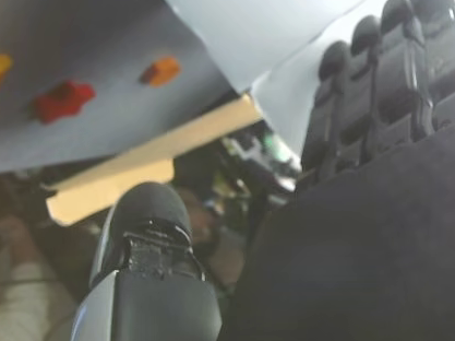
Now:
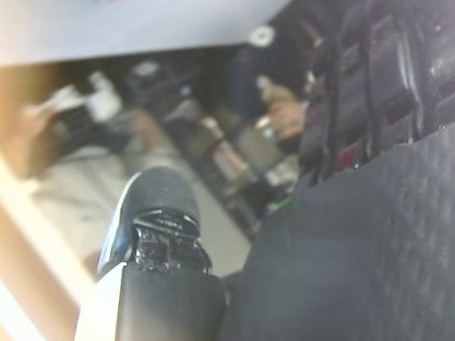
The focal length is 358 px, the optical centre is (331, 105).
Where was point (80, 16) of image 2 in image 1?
[3, 140]
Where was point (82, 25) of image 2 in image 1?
[2, 147]
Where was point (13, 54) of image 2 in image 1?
out of view
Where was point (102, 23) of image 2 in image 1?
[20, 144]
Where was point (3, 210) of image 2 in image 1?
out of view
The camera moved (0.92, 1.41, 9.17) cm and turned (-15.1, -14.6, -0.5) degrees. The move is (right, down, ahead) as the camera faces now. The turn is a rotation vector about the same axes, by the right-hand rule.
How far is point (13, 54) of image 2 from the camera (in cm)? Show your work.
Match in image 1: out of view, so can't triangulate
Depth: about 35.2 cm
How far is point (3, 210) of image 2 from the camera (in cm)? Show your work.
Match in image 1: out of view, so can't triangulate
Depth: about 47.4 cm
